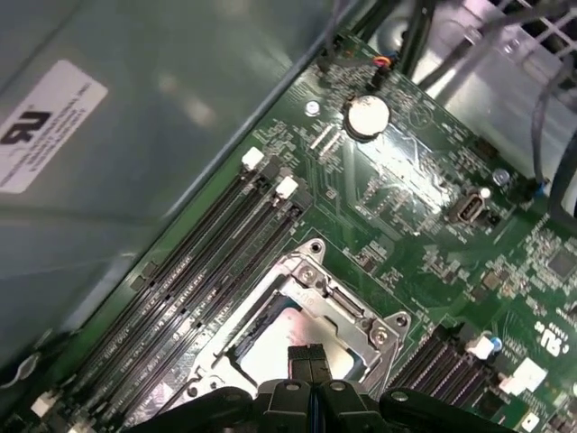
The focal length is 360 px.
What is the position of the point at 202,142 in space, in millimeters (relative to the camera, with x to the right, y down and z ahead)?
(-34, -32, 146)

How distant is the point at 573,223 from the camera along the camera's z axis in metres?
0.17

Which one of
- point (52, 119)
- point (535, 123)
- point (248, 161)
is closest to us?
point (52, 119)

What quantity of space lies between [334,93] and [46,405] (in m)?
0.20

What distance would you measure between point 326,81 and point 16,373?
19.6 cm

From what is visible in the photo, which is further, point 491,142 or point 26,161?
point 491,142

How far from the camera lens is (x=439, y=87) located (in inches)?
7.74

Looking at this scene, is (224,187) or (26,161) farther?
(224,187)

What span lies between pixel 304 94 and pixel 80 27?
131mm

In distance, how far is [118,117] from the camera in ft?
0.29

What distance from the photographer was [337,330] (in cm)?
17.0

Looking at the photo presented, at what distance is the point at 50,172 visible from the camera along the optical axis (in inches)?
3.20

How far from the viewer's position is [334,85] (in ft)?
0.59

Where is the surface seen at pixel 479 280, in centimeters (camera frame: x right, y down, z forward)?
(9.6, 3.0, 17.8)

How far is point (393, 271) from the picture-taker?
17.8 cm

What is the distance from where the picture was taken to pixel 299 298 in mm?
171

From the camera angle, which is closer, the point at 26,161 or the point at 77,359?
the point at 26,161

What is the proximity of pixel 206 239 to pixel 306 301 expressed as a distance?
57 mm

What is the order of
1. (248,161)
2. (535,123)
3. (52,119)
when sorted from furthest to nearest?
(535,123) → (248,161) → (52,119)

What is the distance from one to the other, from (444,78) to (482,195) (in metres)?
0.07

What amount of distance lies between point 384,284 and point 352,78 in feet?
0.35

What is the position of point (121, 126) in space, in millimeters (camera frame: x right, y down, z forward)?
(-43, -24, 92)

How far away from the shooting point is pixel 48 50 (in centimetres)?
5.9
